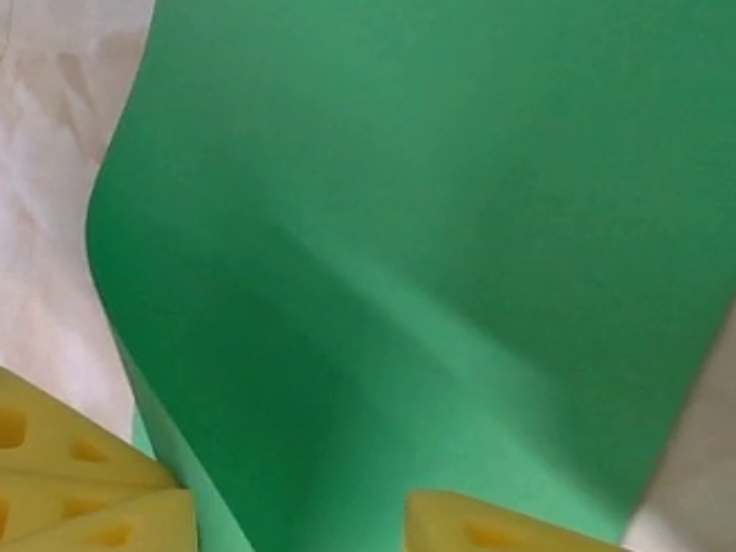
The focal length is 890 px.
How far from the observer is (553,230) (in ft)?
0.319

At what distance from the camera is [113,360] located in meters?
0.181

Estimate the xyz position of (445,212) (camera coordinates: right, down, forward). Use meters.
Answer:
(0.009, -0.008, 0.107)

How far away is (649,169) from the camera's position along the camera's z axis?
8.7 cm

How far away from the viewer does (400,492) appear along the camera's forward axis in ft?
0.418

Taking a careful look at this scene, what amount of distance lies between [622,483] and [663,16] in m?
0.050

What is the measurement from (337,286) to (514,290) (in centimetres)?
3.0

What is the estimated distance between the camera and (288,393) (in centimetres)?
13.9

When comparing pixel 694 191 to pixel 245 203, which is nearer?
pixel 694 191

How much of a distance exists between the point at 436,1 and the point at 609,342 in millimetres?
42

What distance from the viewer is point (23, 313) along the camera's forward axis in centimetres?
20.9

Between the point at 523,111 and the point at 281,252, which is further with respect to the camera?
the point at 281,252

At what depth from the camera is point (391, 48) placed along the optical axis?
10.5 centimetres

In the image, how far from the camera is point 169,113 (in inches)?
5.57

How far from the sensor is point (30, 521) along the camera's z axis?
4.17 inches

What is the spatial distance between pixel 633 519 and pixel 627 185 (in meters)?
0.038

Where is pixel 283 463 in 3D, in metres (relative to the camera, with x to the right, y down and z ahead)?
(-0.013, 0.029, 0.141)

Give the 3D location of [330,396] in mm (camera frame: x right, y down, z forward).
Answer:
(-6, 17, 132)

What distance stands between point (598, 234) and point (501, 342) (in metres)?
0.020

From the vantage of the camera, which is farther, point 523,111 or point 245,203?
point 245,203

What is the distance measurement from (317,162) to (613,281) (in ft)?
0.146
